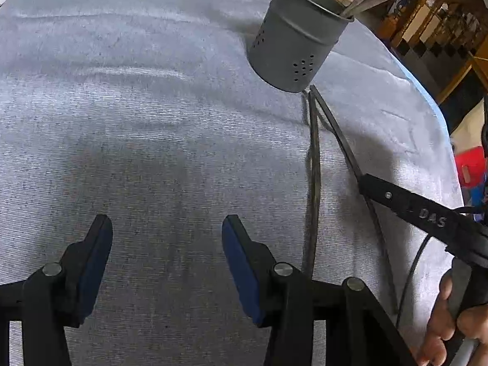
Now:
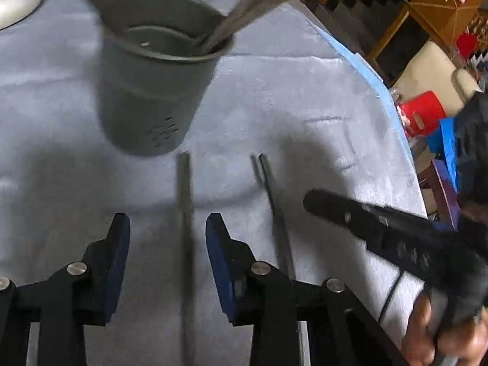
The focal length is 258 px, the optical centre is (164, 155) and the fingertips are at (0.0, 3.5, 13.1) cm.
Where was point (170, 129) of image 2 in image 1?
[309, 66]
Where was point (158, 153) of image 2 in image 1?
[290, 89]
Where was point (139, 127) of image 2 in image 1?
[289, 58]
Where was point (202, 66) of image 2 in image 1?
[339, 25]
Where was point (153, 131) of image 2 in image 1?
[298, 64]
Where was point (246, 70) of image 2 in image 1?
[342, 64]
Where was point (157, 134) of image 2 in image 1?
[299, 68]
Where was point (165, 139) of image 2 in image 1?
[302, 75]
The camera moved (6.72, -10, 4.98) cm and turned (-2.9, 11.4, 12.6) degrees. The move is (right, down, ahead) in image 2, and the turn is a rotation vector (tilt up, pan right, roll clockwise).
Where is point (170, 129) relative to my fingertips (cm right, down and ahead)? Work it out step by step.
Match in image 1: (309, 66)
Lens distortion: too large to triangulate
Estimated depth ≈ 17.0 cm
Right of the camera = (x - centre x) · depth / focal length = (170 - 164) · 17.0 / 258 = 0.4 cm
Down from the camera = (y - centre y) · depth / focal length = (129 - 155) · 17.0 / 258 = -1.7 cm
From the fingertips = (right, down, depth) - fingertips = (0.4, -1.7, 17.0) - (0.0, 3.5, 13.1) = (0.4, -5.2, 3.9) cm
Between the fingers? no
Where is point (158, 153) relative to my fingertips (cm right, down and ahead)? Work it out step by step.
Match in image 1: (290, 89)
Lens distortion: too large to triangulate
Estimated depth ≈ 19.8 cm
Right of the camera = (x - centre x) · depth / focal length = (158 - 164) · 19.8 / 258 = -0.5 cm
Down from the camera = (y - centre y) · depth / focal length = (153 - 155) · 19.8 / 258 = -0.2 cm
From the fingertips = (right, down, depth) - fingertips = (-0.5, -0.2, 19.8) - (0.0, 3.5, 13.1) = (-0.5, -3.7, 6.7) cm
Between the fingers? no
